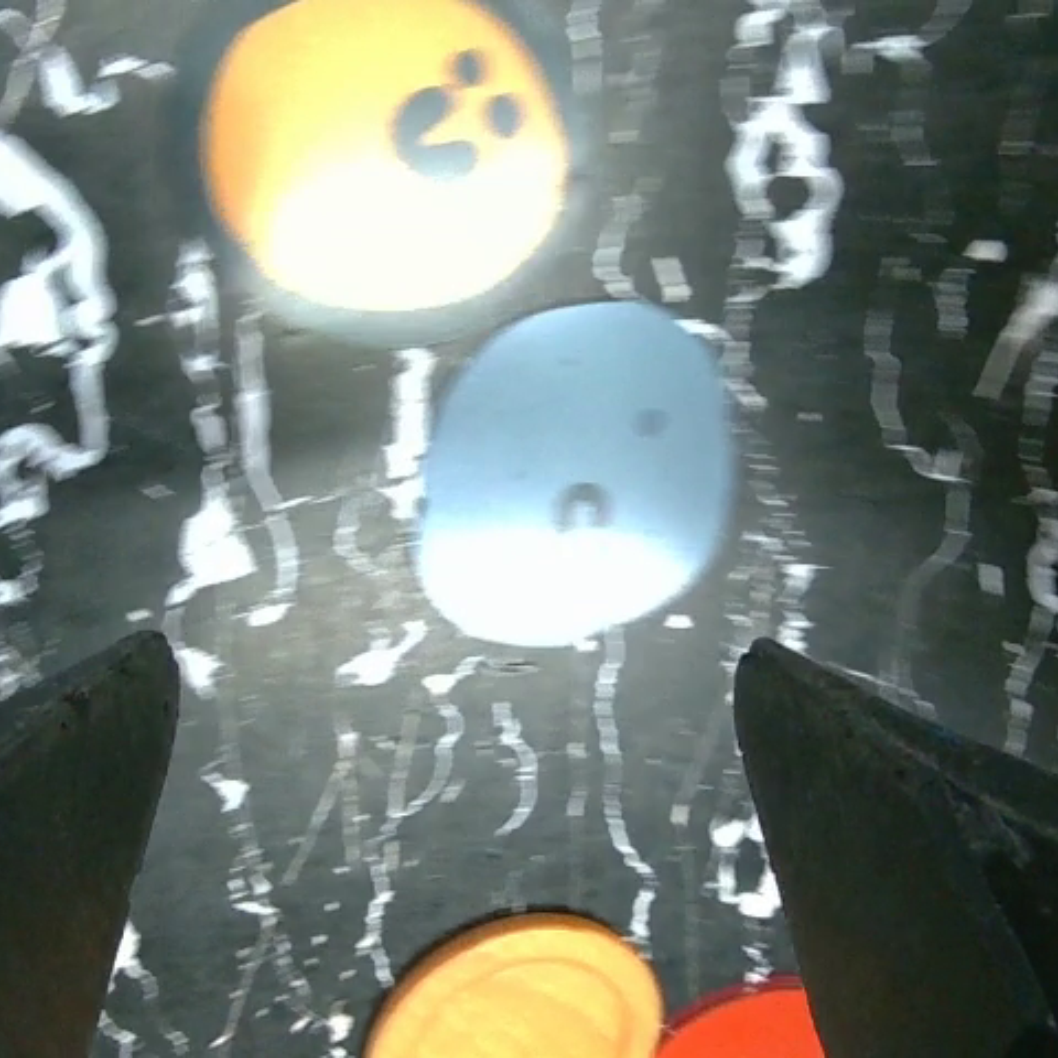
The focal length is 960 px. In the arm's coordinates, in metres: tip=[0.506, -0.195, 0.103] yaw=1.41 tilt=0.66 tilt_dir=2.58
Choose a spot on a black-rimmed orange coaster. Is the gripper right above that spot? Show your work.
Black-rimmed orange coaster: pixel (534, 986)
Spot straight below the gripper: (359, 523)
Gap right in the picture ~ 0.045 m
Gap up in the picture ~ -0.140 m
Picture right, in the arm's axes = (cos(yaw), sin(yaw)) = (cos(1.41), sin(1.41)) = (0.160, 0.987)
Picture up, in the arm's axes = (-sin(yaw), cos(yaw)) = (-0.987, 0.160)
Move = gap right * picture right + gap up * picture up = 0.045 * (0.160, 0.987) + (-0.140) * (-0.987, 0.160) = (0.145, 0.022) m
New position = tip + move = (0.506, -0.195) + (0.145, 0.022) = (0.651, -0.173) m
Length of the move = sqrt(0.145**2 + 0.022**2) = 0.147 m
Lined up (within 0.02 m)? 0.147 >= 0.02, so no
